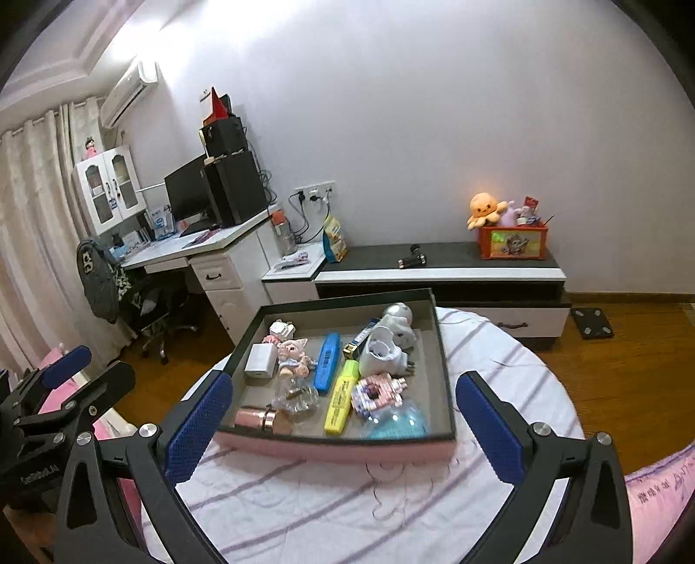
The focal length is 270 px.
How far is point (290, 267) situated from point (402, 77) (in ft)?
3.70

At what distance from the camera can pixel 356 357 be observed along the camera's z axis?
359 millimetres

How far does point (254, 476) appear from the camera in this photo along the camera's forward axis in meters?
0.24

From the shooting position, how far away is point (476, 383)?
9.1cm

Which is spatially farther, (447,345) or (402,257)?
(402,257)

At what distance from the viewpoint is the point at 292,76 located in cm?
102.6

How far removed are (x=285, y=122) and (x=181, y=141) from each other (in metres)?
0.90

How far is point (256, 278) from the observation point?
133.0 cm

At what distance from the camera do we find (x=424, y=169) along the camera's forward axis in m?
1.16

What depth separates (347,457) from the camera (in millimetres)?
227

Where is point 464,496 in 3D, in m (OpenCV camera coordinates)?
(0.113, 0.184, 0.178)

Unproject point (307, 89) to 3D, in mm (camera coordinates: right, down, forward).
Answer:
(-178, -1068, 1056)

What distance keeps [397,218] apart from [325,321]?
1.07 meters

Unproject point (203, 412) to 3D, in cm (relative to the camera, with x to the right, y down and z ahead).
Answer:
(-4.9, 4.1, 8.0)

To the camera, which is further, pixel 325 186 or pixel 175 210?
pixel 175 210

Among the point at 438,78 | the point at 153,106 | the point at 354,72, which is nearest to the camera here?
the point at 438,78

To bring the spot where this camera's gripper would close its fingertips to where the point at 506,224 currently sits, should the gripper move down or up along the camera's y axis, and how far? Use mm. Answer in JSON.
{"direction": "up", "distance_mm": 360}

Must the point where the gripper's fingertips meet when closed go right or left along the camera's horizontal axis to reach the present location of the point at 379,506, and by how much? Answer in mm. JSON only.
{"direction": "right", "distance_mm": 34}

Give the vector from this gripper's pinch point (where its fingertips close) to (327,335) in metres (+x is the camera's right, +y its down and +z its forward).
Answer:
(-0.025, 0.022, 0.292)

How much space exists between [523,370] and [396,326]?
0.18 meters

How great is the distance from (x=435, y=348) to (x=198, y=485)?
360 mm

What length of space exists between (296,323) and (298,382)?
0.14 meters

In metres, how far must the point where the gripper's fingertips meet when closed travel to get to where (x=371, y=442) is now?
0.12

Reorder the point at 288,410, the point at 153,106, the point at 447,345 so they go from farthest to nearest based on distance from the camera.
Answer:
the point at 153,106 → the point at 447,345 → the point at 288,410

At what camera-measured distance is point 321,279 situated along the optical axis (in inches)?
49.93

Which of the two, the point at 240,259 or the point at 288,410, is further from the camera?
the point at 240,259

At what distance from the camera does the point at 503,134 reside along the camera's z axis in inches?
35.92
